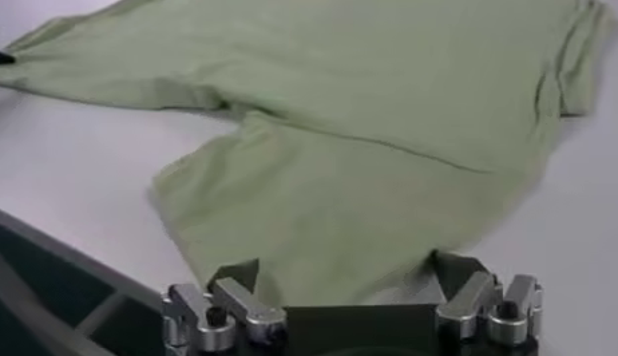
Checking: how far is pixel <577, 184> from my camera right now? Approximately 26.7 centimetres.
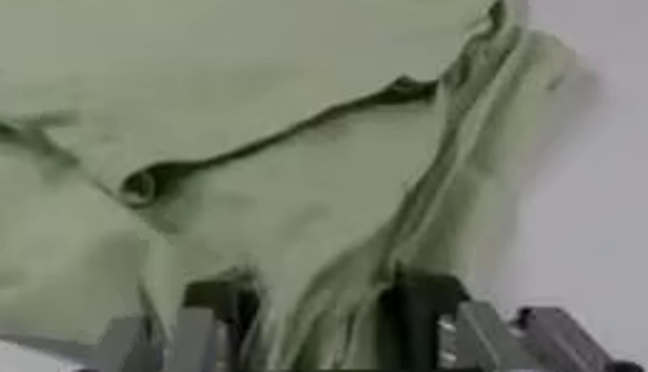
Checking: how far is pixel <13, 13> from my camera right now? Approximately 43.4 centimetres.
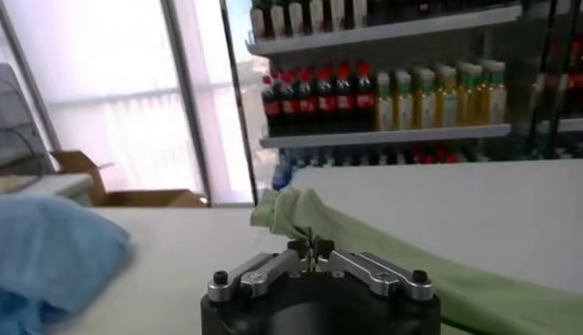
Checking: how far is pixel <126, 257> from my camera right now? Approximately 42.1 centimetres.
